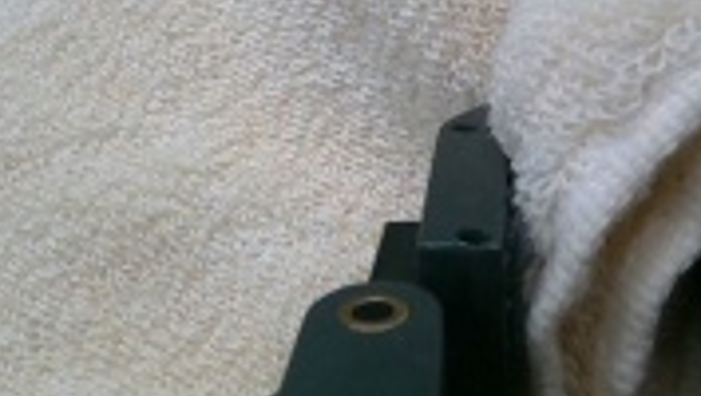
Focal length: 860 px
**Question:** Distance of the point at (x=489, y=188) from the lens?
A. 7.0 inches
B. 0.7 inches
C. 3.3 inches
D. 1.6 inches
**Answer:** C. 3.3 inches

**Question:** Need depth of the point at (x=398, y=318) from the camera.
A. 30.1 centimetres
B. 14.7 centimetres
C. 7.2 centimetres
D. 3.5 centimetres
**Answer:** C. 7.2 centimetres

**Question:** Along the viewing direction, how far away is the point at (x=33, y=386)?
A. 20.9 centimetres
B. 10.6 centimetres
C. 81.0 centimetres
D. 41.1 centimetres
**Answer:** B. 10.6 centimetres

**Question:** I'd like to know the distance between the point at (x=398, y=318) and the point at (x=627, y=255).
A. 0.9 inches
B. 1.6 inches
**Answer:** A. 0.9 inches

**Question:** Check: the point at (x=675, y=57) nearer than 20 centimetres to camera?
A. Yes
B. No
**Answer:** A. Yes

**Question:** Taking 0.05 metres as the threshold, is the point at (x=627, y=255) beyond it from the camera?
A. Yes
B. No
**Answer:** A. Yes

